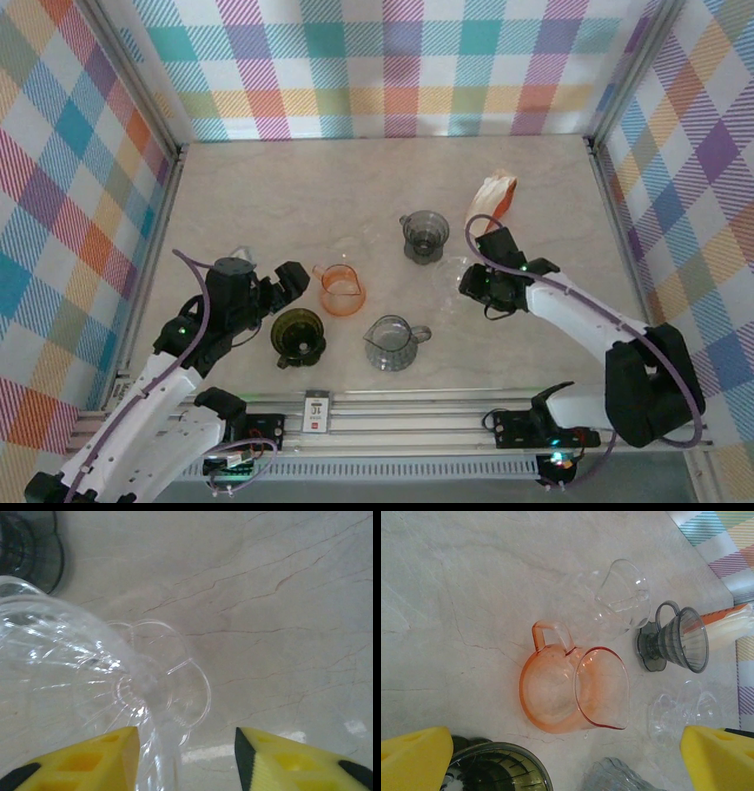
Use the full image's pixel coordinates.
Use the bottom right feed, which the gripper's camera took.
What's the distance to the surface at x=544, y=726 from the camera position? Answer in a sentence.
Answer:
Measured from the camera, the surface at x=544, y=726 is 257 mm away.
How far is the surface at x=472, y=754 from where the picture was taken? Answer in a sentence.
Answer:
In this image, the depth of the surface at x=472, y=754 is roughly 137 mm.
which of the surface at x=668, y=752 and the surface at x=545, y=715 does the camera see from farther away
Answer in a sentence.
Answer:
Looking at the surface at x=668, y=752 and the surface at x=545, y=715, the one further back is the surface at x=668, y=752.
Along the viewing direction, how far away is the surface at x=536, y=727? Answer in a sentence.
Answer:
The surface at x=536, y=727 has a depth from the camera of 262 mm.
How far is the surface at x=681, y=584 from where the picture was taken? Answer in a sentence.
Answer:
In camera coordinates, the surface at x=681, y=584 has a depth of 551 mm.
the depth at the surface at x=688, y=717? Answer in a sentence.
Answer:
Along the camera's viewing axis, the surface at x=688, y=717 is 481 mm out.
